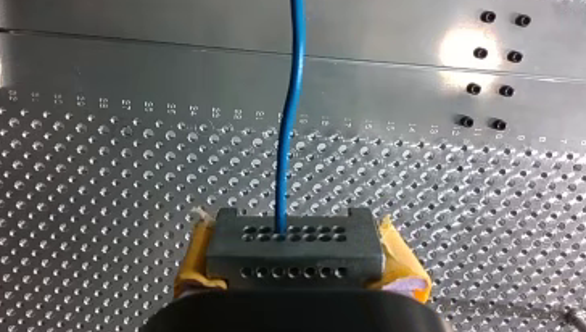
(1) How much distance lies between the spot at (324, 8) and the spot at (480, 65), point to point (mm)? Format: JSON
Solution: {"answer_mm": 146}
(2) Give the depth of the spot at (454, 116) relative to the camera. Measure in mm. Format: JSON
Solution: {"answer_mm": 443}
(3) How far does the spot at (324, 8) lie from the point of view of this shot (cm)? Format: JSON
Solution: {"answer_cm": 41.3}
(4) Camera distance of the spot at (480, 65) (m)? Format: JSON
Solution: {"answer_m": 0.429}
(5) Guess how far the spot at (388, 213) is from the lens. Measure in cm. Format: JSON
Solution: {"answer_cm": 47.0}
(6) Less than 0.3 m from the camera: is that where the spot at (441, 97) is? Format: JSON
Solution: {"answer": false}
